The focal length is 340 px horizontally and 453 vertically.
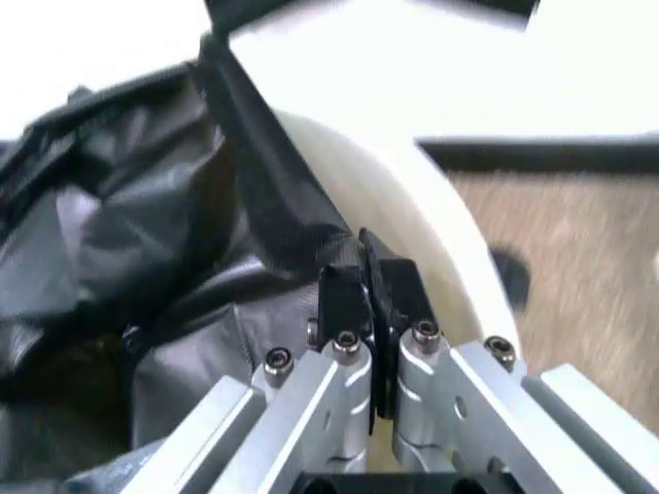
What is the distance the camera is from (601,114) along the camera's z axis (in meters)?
0.403

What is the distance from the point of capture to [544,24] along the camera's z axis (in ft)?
1.141

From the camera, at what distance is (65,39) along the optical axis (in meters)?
0.450

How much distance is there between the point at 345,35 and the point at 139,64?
0.956 ft

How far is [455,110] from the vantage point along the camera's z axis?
437 mm

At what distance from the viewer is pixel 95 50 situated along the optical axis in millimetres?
457

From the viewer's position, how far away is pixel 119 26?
1.394 ft

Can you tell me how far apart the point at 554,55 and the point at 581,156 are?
14.3cm

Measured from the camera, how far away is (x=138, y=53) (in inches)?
17.66

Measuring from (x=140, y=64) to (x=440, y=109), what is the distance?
1.355ft

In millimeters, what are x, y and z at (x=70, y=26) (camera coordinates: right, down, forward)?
(-338, -221, 436)

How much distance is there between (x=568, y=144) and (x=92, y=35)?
0.647 m

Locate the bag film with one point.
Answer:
(134, 258)

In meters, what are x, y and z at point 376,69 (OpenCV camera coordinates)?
(0.062, -0.167, 0.412)

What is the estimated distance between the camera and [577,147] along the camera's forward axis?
443mm
